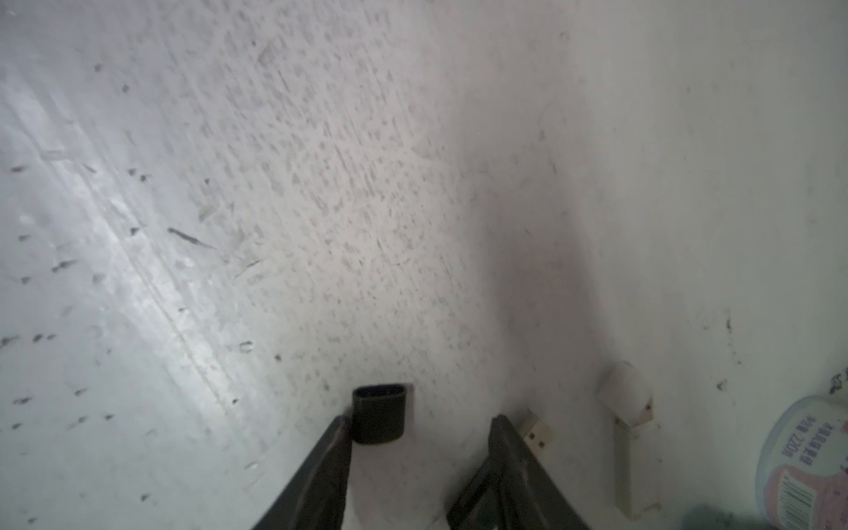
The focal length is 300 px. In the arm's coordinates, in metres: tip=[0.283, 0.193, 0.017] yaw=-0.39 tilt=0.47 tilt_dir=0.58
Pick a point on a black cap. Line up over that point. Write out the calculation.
Black cap: at (379, 415)
Going straight down, the gripper lands at: (415, 415)
Gap right in the image ≈ -0.013 m
Gap up in the image ≈ 0.005 m
Image right, in the arm's axes = (cos(yaw), sin(yaw)) = (cos(-0.39), sin(-0.39)) = (0.925, -0.380)
Image up, in the arm's axes = (-sin(yaw), cos(yaw)) = (0.380, 0.925)
Move = gap right × image right + gap up × image up = -0.013 × (0.925, -0.380) + 0.005 × (0.380, 0.925) = (-0.010, 0.010) m
Target = tip + move = (0.283, 0.193) + (-0.010, 0.010) = (0.273, 0.203) m
Length of the move = √((-0.010)² + 0.010²) = 0.014 m
Lined up before the move (within 0.02 m)? 0.014 < 0.02, so yes
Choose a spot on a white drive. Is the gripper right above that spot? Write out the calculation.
White drive: at (630, 468)
Going straight down, the gripper lands at: (415, 415)
Gap right in the image ≈ 0.094 m
Gap up in the image ≈ -0.034 m
Image right, in the arm's axes = (cos(yaw), sin(yaw)) = (cos(-0.39), sin(-0.39)) = (0.925, -0.380)
Image up, in the arm's axes = (-sin(yaw), cos(yaw)) = (0.380, 0.925)
Move = gap right × image right + gap up × image up = 0.094 × (0.925, -0.380) + (-0.034) × (0.380, 0.925) = (0.074, -0.067) m
Target = tip + move = (0.283, 0.193) + (0.074, -0.067) = (0.357, 0.126) m
Length of the move = √(0.074² + (-0.067)²) = 0.100 m
Lined up (within 0.02 m)? 0.100 ≥ 0.02, so no
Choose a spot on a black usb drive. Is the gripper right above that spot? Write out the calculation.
Black usb drive: at (537, 433)
Going straight down, the gripper lands at: (415, 415)
Gap right in the image ≈ 0.048 m
Gap up in the image ≈ -0.012 m
Image right, in the arm's axes = (cos(yaw), sin(yaw)) = (cos(-0.39), sin(-0.39)) = (0.925, -0.380)
Image up, in the arm's axes = (-sin(yaw), cos(yaw)) = (0.380, 0.925)
Move = gap right × image right + gap up × image up = 0.048 × (0.925, -0.380) + (-0.012) × (0.380, 0.925) = (0.040, -0.029) m
Target = tip + move = (0.283, 0.193) + (0.040, -0.029) = (0.323, 0.164) m
Length of the move = √(0.040² + (-0.029)²) = 0.049 m
Lined up (within 0.02 m)? 0.049 ≥ 0.02, so no
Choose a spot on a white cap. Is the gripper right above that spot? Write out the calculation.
White cap: at (626, 385)
Going straight down, the gripper lands at: (415, 415)
Gap right in the image ≈ 0.091 m
Gap up in the image ≈ 0.000 m
Image right, in the arm's axes = (cos(yaw), sin(yaw)) = (cos(-0.39), sin(-0.39)) = (0.925, -0.380)
Image up, in the arm's axes = (-sin(yaw), cos(yaw)) = (0.380, 0.925)
Move = gap right × image right + gap up × image up = 0.091 × (0.925, -0.380) + 0.000 × (0.380, 0.925) = (0.084, -0.035) m
Target = tip + move = (0.283, 0.193) + (0.084, -0.035) = (0.367, 0.158) m
Length of the move = √(0.084² + (-0.035)²) = 0.091 m
Lined up (within 0.02 m)? 0.091 ≥ 0.02, so no
